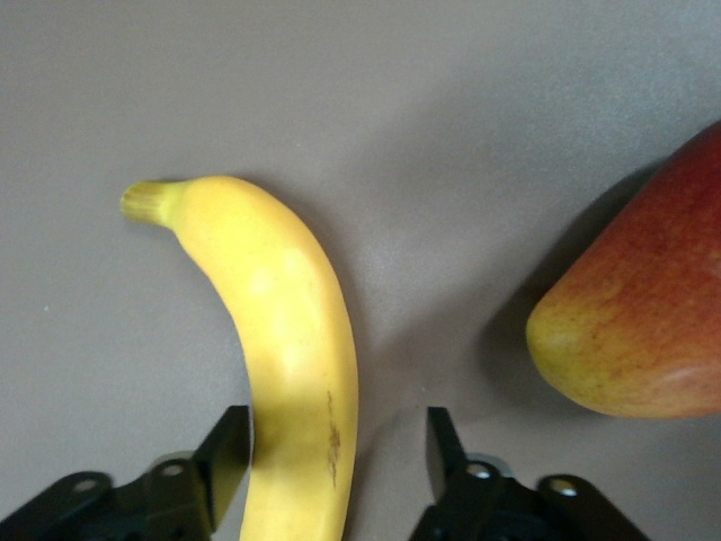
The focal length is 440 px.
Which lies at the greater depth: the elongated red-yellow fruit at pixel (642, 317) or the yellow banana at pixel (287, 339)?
yellow banana

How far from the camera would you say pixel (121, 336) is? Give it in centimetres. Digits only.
19.0

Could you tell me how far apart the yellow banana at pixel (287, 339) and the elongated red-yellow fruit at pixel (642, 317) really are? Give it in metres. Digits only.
0.103

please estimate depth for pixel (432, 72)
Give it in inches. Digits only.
6.5

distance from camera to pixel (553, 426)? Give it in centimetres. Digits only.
16.5

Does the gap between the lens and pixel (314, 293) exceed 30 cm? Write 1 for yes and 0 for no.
0

